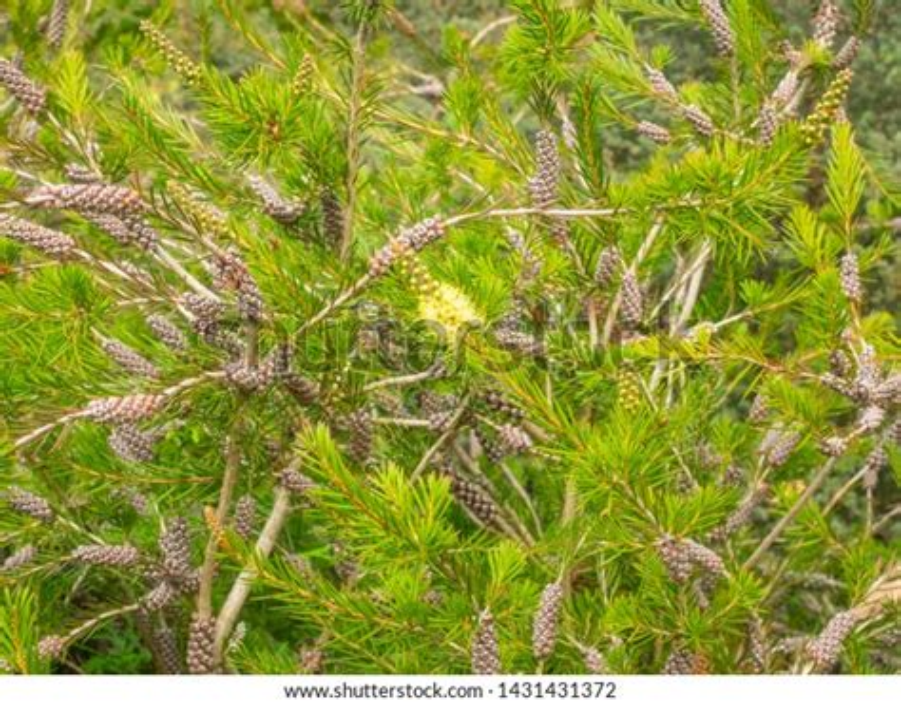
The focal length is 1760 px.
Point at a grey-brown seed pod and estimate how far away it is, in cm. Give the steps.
Pixel: (90, 200)
Endpoints: (31, 194), (145, 206)
Size in the image = √((145 − 31)² + (206 − 194)²) = 115 px
Actual size ≈ 5.7 cm
Depth = focal length × actual size / size in the image = 1760 × 5.7 / 115 = 87.2 cm
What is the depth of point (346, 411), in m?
1.01
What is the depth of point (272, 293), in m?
0.94
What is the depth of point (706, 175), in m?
0.93
